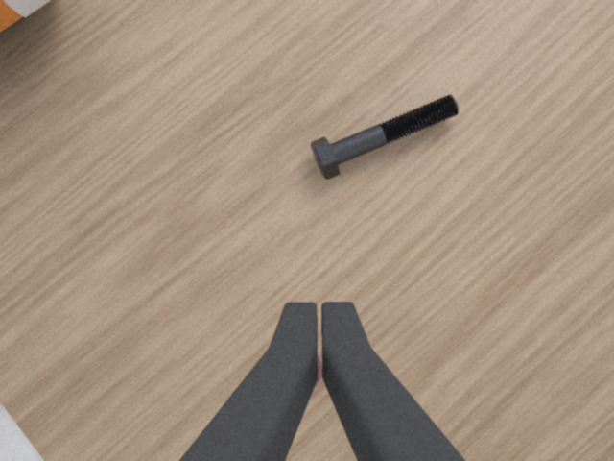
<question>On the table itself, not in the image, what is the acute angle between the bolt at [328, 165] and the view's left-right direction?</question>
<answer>23°</answer>
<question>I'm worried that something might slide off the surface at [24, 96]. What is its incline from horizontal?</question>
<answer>0°</answer>
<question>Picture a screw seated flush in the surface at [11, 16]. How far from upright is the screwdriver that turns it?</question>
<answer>74°</answer>
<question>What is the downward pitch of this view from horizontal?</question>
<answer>82°</answer>
